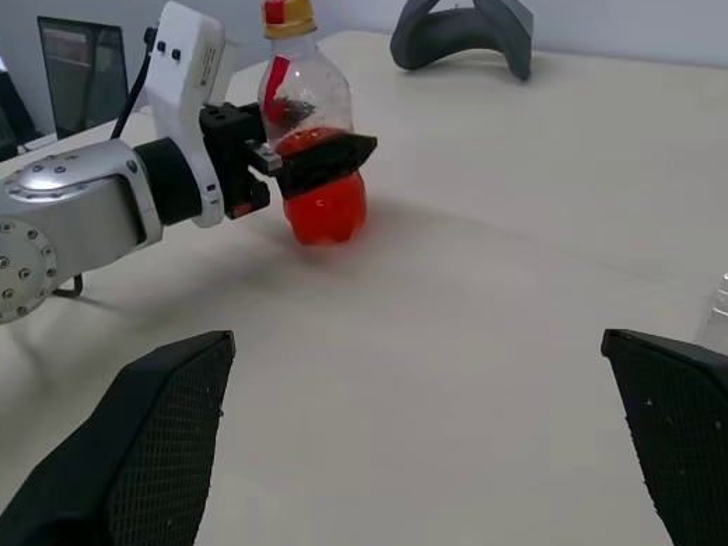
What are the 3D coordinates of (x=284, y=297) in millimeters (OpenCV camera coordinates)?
(-49, 16, 345)

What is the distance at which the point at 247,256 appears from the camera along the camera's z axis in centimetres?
38.8

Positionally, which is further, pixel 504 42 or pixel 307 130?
pixel 504 42

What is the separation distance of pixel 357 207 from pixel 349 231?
0.71 inches

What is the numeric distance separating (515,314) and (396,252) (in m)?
0.097

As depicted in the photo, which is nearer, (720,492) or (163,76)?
(720,492)

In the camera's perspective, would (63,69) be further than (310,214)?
Yes

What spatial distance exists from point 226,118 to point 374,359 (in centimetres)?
15.9

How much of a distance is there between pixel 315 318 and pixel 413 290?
0.062m

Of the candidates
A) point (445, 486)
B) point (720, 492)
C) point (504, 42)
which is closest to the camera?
point (720, 492)

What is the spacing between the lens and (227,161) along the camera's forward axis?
317mm

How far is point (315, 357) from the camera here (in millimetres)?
297

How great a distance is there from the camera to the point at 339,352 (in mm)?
299

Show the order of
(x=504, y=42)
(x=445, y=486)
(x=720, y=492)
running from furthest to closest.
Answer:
(x=504, y=42) → (x=445, y=486) → (x=720, y=492)

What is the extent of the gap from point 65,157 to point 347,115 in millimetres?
163

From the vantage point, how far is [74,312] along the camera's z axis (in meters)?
0.359

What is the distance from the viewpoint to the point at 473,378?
272 mm

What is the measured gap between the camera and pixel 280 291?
1.153 ft

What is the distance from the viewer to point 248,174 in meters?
0.332

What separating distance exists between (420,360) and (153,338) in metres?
0.162

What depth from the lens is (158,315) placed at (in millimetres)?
346

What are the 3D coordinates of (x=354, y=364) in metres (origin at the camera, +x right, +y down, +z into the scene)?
(-0.005, 0.049, 0.290)

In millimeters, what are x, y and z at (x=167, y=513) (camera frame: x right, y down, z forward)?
(-25, 30, 68)
